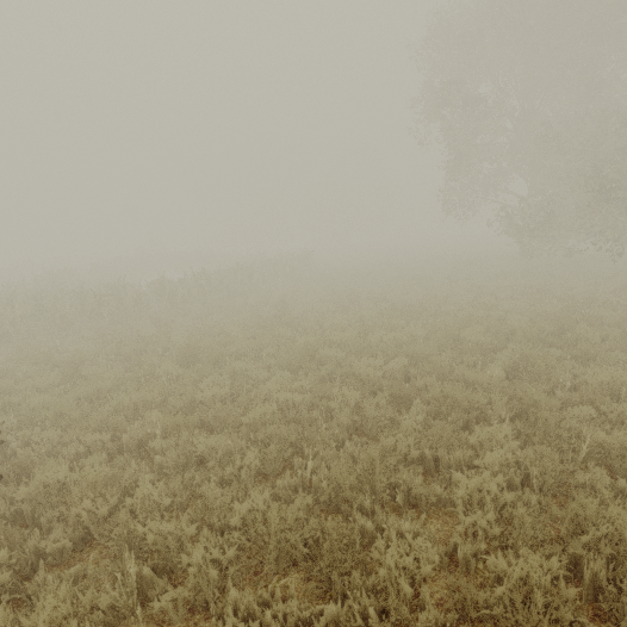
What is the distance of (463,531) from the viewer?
374 centimetres

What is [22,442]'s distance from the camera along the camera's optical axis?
656cm

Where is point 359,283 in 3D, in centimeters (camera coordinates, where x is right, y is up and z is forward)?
(260, 166, 2128)

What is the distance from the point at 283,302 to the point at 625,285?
13443mm

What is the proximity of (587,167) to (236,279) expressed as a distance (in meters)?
18.3

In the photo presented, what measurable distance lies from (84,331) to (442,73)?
26.6m

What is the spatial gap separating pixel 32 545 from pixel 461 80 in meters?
24.4

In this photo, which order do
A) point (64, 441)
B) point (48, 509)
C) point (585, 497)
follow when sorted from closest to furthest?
point (585, 497) → point (48, 509) → point (64, 441)

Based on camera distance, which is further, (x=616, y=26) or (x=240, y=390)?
(x=616, y=26)

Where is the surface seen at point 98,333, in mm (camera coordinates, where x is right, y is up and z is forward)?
(-7743, -743, 14103)

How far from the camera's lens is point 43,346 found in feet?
38.3

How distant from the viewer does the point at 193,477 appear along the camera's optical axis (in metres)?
5.36

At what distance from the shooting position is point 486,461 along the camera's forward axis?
456cm

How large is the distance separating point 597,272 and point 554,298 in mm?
5971

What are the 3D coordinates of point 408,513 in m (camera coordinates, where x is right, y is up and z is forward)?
(1.04, -2.19, 4.05)

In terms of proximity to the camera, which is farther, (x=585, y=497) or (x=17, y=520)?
(x=17, y=520)

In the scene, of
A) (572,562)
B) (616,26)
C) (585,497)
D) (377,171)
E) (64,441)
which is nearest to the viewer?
(572,562)

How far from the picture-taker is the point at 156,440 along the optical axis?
235 inches

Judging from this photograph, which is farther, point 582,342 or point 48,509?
point 582,342

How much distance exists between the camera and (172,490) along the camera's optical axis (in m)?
4.80

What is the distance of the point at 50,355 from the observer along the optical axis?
10.8m
